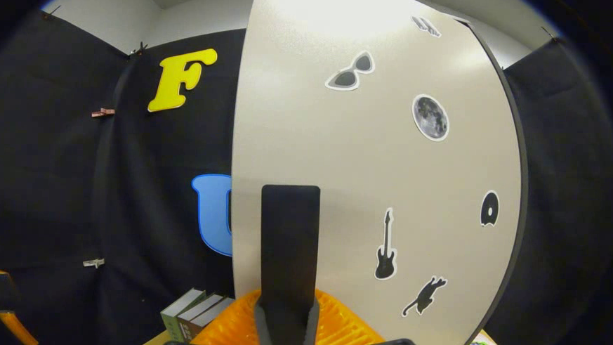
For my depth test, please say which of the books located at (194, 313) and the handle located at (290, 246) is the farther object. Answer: Ranking the books located at (194, 313) and the handle located at (290, 246) by depth, the farther comes out as the books.
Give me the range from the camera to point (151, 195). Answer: The estimated depth of point (151, 195) from the camera is 609 mm.
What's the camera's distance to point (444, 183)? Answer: From the viewpoint of this photo, point (444, 183) is 181 mm away.
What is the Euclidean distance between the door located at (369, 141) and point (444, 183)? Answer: The distance of the door located at (369, 141) from point (444, 183) is about 87 mm.
